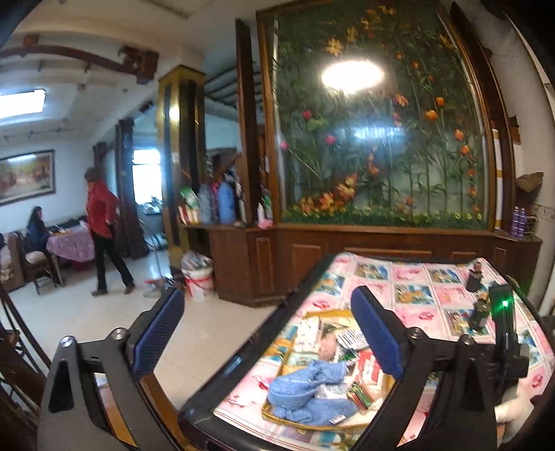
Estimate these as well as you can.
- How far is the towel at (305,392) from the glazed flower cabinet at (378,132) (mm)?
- 1595 mm
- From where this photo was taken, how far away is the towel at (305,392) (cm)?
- 21.3 cm
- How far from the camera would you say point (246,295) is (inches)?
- 72.7 in
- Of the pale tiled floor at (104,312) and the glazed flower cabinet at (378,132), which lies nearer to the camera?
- the glazed flower cabinet
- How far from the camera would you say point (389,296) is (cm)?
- 54.1 cm
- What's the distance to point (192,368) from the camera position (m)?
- 1.129 m
